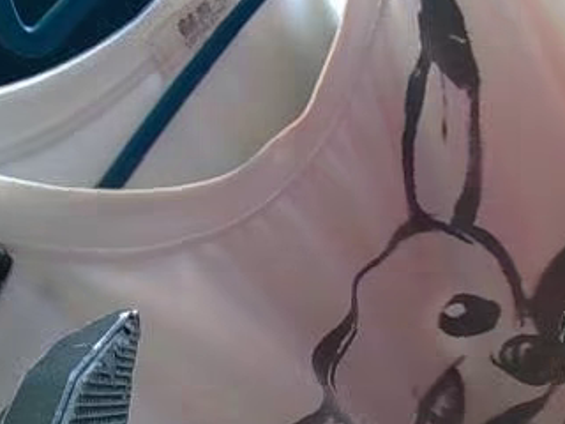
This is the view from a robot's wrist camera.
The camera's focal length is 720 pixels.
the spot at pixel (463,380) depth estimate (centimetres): 37.3
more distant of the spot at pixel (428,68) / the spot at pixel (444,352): spot at pixel (444,352)
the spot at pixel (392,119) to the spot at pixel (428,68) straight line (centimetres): 2.6
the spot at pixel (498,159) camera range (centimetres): 32.2
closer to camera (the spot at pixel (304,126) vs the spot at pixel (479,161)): spot at pixel (304,126)
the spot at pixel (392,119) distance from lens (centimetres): 29.4
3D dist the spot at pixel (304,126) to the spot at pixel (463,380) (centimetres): 18.7
